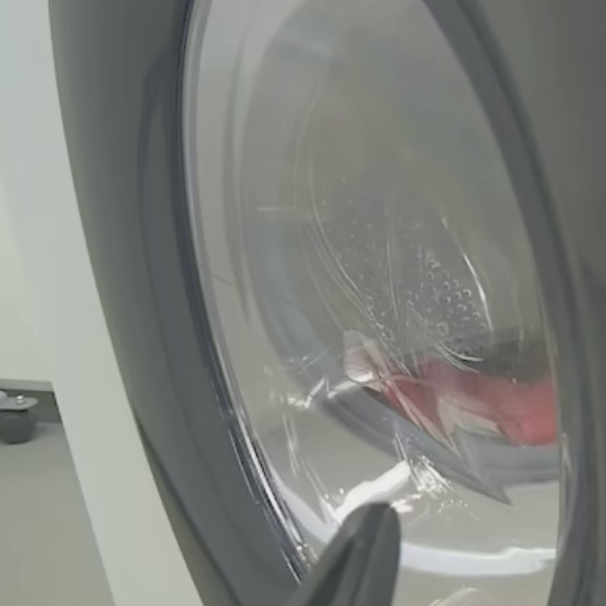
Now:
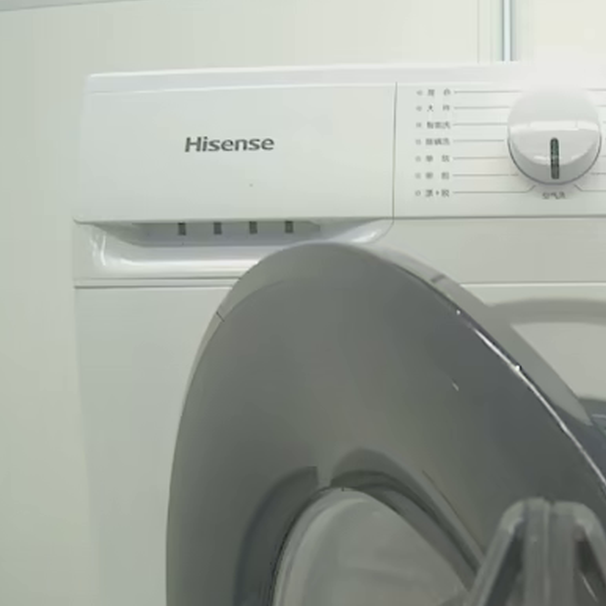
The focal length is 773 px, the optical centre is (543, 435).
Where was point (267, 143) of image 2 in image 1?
out of view
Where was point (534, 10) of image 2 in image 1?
out of view
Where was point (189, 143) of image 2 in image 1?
out of view
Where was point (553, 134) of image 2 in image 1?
out of view
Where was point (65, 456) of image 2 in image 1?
out of view
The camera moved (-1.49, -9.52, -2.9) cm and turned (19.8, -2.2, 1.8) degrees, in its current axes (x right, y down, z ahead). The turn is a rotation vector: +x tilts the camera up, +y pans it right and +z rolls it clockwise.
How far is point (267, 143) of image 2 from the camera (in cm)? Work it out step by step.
Same point in image 1: out of view, so can't triangulate
Depth by eye ≈ 47.0 cm
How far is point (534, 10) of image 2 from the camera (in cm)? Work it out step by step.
Same point in image 1: out of view, so can't triangulate
Depth by eye ≈ 96.3 cm
